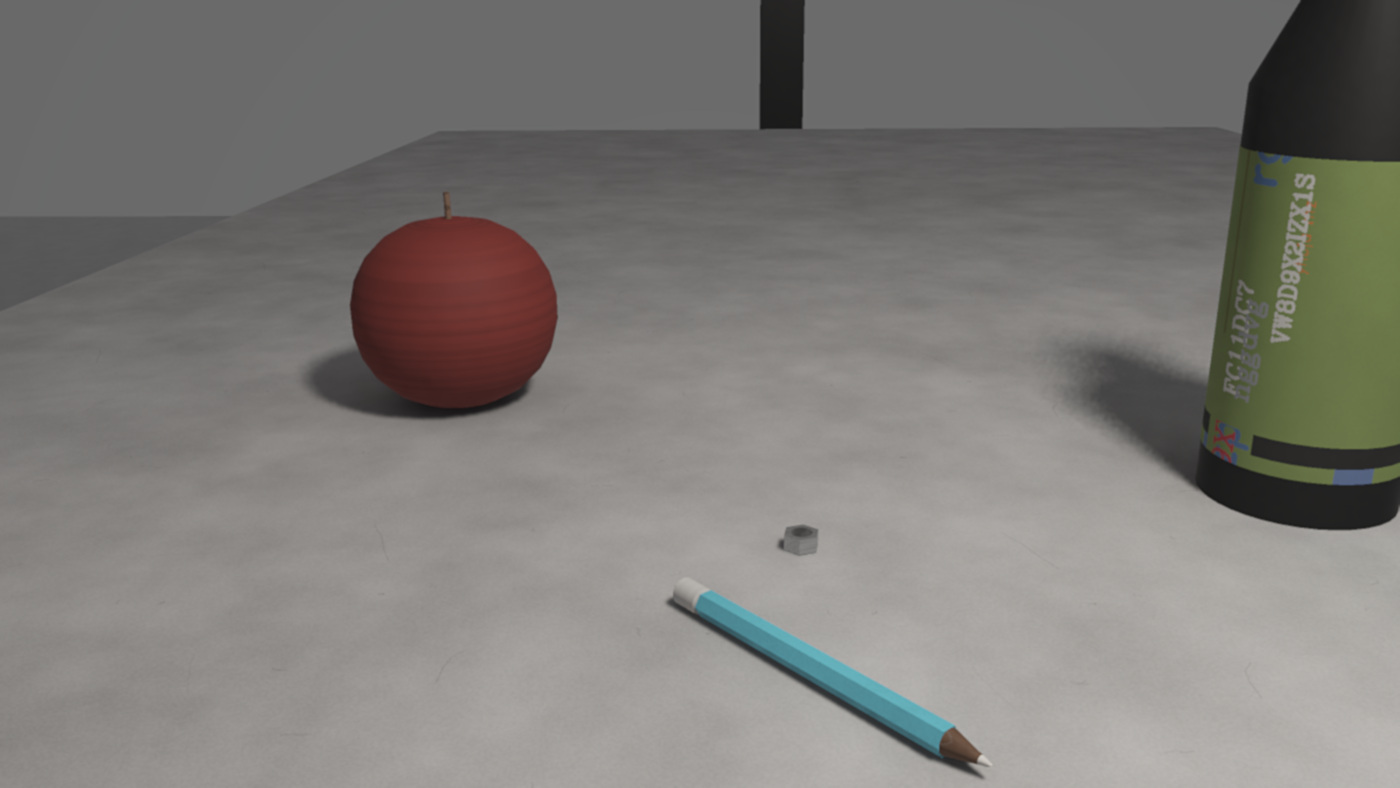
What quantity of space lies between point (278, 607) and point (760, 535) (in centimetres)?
13.8

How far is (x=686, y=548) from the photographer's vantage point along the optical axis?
347 mm

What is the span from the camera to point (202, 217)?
4.908 meters

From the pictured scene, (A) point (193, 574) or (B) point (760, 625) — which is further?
(A) point (193, 574)

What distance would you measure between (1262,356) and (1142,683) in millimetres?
126

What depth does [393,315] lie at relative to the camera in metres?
0.430

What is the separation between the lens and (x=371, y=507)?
0.377m

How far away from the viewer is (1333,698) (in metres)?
0.270

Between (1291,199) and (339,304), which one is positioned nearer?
(1291,199)

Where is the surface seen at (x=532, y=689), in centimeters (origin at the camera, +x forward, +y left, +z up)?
(27.7, 4.0, -7.0)

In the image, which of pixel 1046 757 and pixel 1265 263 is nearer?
pixel 1046 757

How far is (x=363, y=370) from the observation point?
0.519 metres

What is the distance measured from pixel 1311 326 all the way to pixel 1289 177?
0.043m

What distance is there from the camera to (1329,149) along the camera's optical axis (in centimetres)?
32.4

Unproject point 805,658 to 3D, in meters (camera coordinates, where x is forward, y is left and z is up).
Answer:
(0.277, -0.025, -0.063)

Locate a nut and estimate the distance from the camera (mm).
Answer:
[801, 539], 340 mm

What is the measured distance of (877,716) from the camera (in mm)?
261
